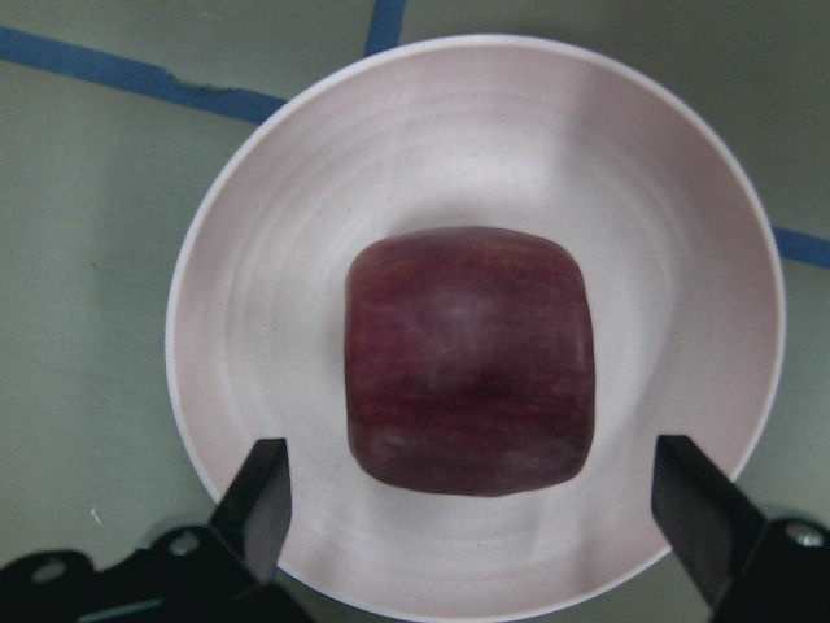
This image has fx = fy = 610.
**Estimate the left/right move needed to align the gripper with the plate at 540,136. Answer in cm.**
right 2.4cm

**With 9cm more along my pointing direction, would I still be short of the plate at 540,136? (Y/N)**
N

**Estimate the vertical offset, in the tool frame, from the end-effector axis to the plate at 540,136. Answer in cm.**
up 8.4cm

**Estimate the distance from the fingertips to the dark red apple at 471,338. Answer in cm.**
4.1cm

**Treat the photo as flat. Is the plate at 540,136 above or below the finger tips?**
above

